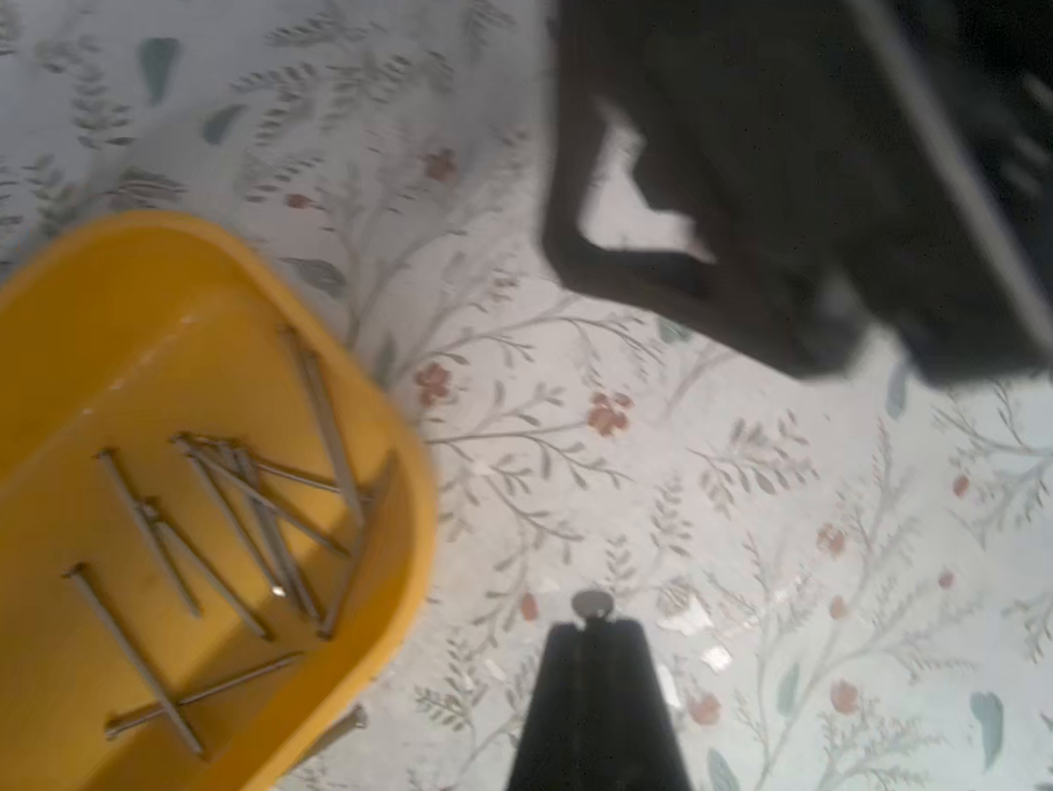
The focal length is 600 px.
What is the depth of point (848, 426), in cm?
25.4
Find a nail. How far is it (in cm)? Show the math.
Position in the image: (75, 575)
Edges: (72, 567), (204, 752)
Span in the image = √((204 − 72)² + (752 − 567)²) = 227 px
Actual span ≈ 8.5 cm
Depth = focal length × actual span ÷ span in the image = 600 × 8.5 ÷ 227 = 22.5 cm
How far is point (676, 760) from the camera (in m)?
0.067
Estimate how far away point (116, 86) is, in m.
0.265
